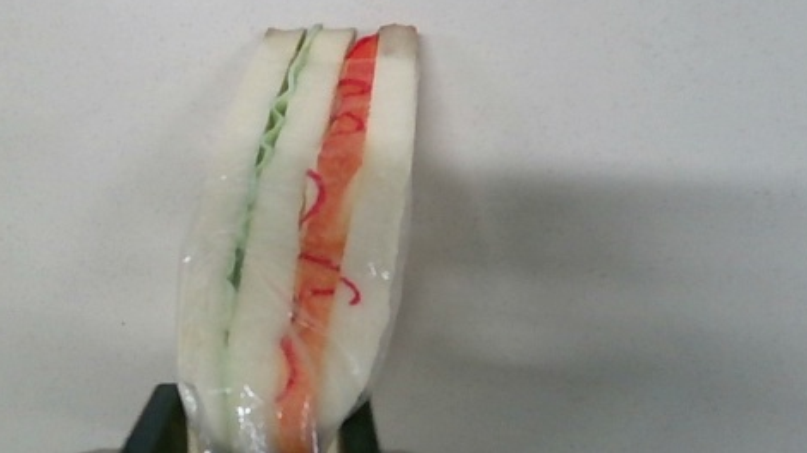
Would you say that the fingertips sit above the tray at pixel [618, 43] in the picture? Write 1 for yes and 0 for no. 0
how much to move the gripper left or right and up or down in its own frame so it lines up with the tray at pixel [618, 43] right: 100 millimeters; up: 93 millimeters
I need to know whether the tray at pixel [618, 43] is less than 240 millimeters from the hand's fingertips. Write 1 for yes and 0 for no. 1
